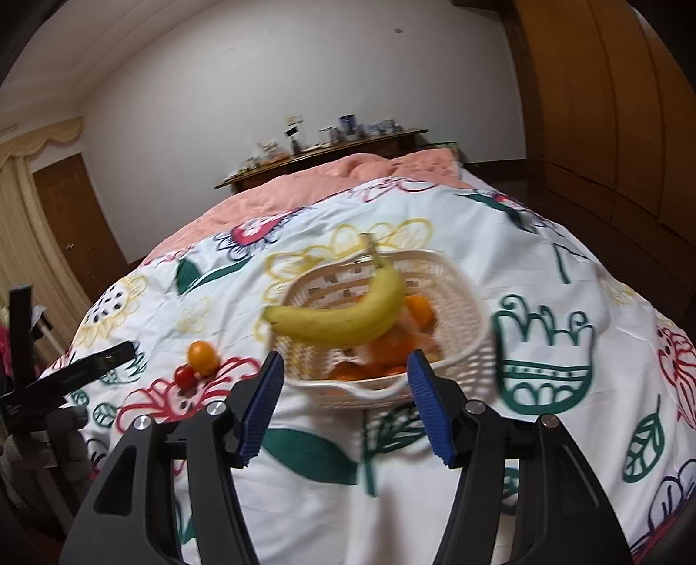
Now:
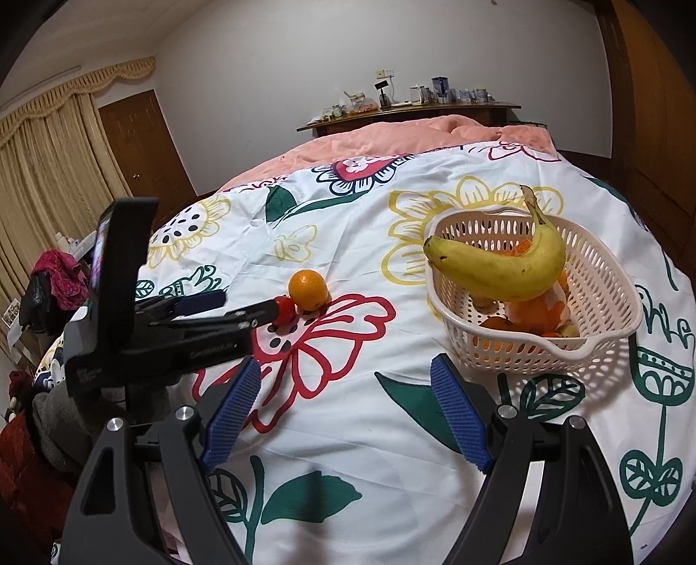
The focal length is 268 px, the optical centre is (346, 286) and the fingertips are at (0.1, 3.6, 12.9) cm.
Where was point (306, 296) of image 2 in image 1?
[199, 364]
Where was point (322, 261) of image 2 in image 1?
[214, 330]
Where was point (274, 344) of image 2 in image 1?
[183, 406]
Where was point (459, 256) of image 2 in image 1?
[285, 320]
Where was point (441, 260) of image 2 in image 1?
[272, 326]
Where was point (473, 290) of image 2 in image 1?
[305, 346]
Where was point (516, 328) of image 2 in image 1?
[359, 371]
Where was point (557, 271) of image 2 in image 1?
[393, 310]
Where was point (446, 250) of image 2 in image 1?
[275, 317]
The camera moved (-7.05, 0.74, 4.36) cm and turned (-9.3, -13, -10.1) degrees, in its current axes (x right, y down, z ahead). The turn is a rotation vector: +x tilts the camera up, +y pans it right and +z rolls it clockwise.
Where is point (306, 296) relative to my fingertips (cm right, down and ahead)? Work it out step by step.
In image 1: (199, 364)
Lens distortion: too large to triangulate
Depth by eye ≈ 25.1 cm
Right of the camera = (x - centre x) × depth / focal length = (306 - 346) × 25.1 / 268 = -3.7 cm
Down from the camera = (y - centre y) × depth / focal length = (296 - 286) × 25.1 / 268 = 0.9 cm
From the fingertips = (right, down, depth) - fingertips = (-3.7, 0.9, 25.1) - (0.1, 3.6, 12.9) = (-3.8, -2.7, 12.2) cm
If I closed now, would that point be between the fingertips? no
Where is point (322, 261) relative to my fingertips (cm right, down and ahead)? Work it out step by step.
In image 1: (214, 330)
Lens distortion: too large to triangulate
Depth by eye ≈ 30.1 cm
Right of the camera = (x - centre x) × depth / focal length = (322 - 346) × 30.1 / 268 = -2.7 cm
Down from the camera = (y - centre y) × depth / focal length = (261 - 286) × 30.1 / 268 = -2.8 cm
From the fingertips = (right, down, depth) - fingertips = (-2.7, -2.8, 30.1) - (0.1, 3.6, 12.9) = (-2.8, -6.4, 17.2) cm
If I closed now, would that point be between the fingertips? no
